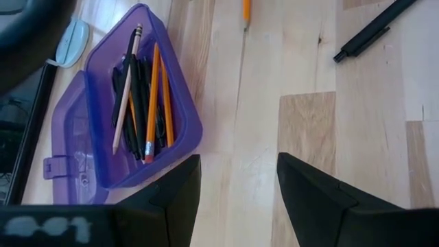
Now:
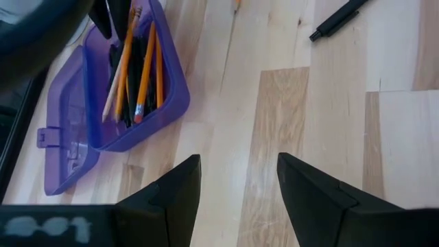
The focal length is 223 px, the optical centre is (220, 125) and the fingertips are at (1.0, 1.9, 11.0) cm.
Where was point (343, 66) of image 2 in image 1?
[375, 91]
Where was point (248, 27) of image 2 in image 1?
[261, 47]
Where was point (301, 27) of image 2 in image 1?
[322, 46]
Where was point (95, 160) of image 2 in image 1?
[105, 197]
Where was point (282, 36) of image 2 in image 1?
[301, 56]
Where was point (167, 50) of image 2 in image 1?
[173, 77]
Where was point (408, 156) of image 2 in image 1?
out of view
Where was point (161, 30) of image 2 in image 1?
[165, 54]
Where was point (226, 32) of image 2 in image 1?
[236, 53]
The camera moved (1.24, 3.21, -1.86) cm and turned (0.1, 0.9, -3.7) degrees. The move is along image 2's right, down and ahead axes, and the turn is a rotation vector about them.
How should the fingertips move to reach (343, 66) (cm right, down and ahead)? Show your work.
Match in image 1: (375, 91)
Lens distortion: small
Corrected for the turn = (375, 91) rotated by (-0.1, -0.9, 3.7) degrees = (372, 102)
Disparity in y = 102 - 66 = 36 px
Pixels from centre = 102 - 125 = -23 px
Depth = (focal length · move down - pixels from centre · move ahead) / disparity = (223 · 3.21 - (-23) · (-1.86)) / 36 = (715.83 - 42.78) / 36 = 673.05 / 36 = 18.7 cm
Right of the camera = (x - centre x) · depth / focal length = (343 - 220) · 18.7 / 223 = 10.3 cm
Down from the camera = (y - centre y) · depth / focal length = (66 - 125) · 18.7 / 223 = -4.9 cm
From the fingertips = (right, down, depth) - fingertips = (10.3, -4.9, 18.7) - (1.0, 1.9, 11.0) = (9.3, -6.8, 7.7) cm
Between the fingers? no
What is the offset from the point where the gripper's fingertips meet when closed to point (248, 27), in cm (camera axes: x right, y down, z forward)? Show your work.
Match in image 1: (261, 47)
Lens distortion: small
Corrected for the turn = (261, 47) rotated by (-0.1, -0.9, 3.7) degrees = (262, 50)
Disparity in y = 50 - 27 = 23 px
Pixels from centre = 50 - 125 = -75 px
Depth = (focal length · move down - pixels from centre · move ahead) / disparity = (223 · 3.21 - (-75) · (-1.86)) / 23 = (715.83 - 139.5) / 23 = 576.33 / 23 = 25.1 cm
Right of the camera = (x - centre x) · depth / focal length = (248 - 220) · 25.1 / 223 = 3.2 cm
Down from the camera = (y - centre y) · depth / focal length = (27 - 125) · 25.1 / 223 = -11.0 cm
From the fingertips = (right, down, depth) - fingertips = (3.2, -11.0, 25.1) - (1.0, 1.9, 11.0) = (2.2, -12.9, 14.1) cm
Between the fingers? no
